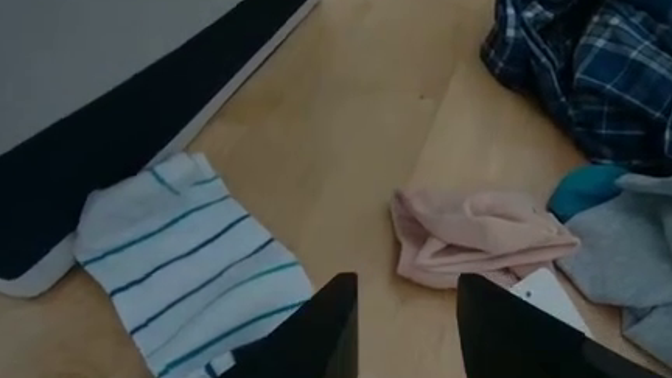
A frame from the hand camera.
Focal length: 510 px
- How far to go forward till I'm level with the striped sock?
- 120 mm
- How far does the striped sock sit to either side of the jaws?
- 99 mm left
